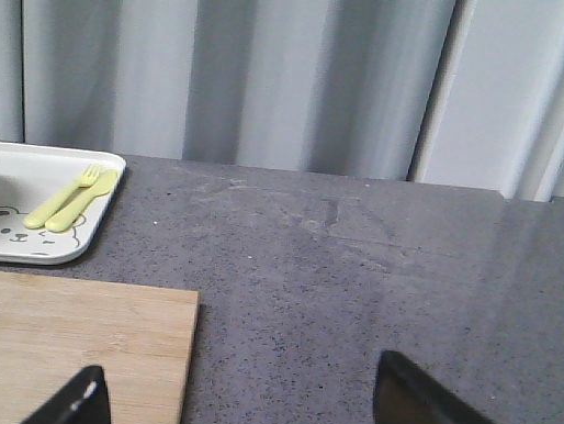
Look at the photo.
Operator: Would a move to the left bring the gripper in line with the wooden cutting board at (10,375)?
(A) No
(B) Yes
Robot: B
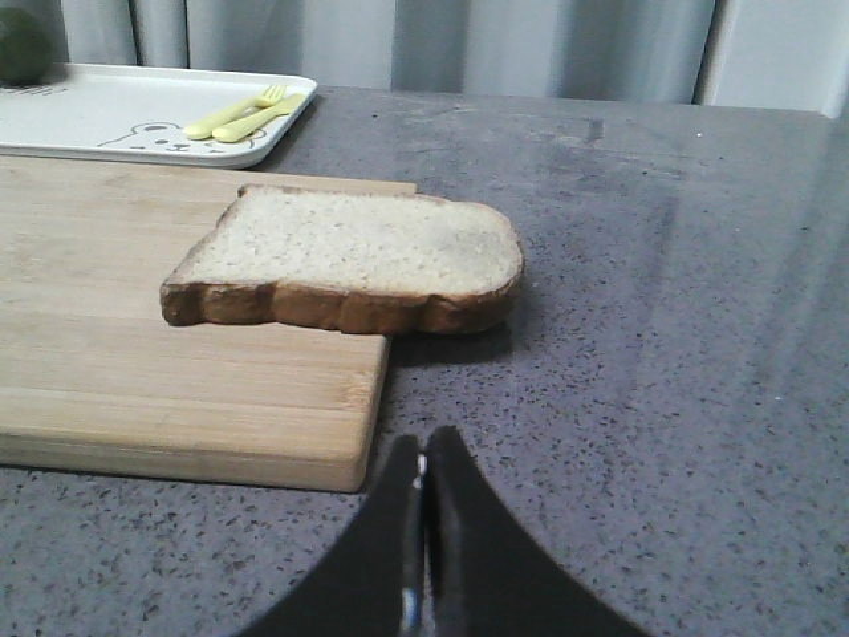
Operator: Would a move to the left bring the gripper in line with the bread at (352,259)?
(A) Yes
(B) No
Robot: A
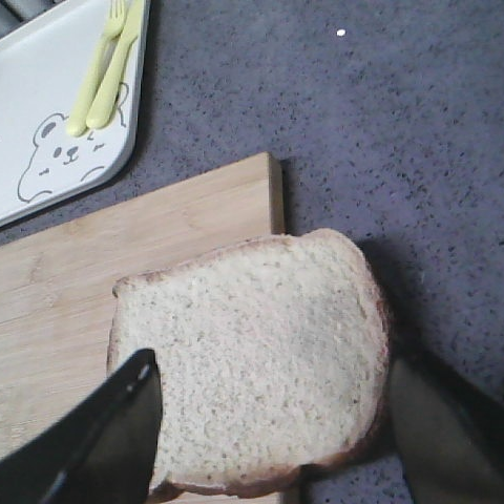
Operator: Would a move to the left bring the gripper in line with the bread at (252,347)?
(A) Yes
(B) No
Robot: A
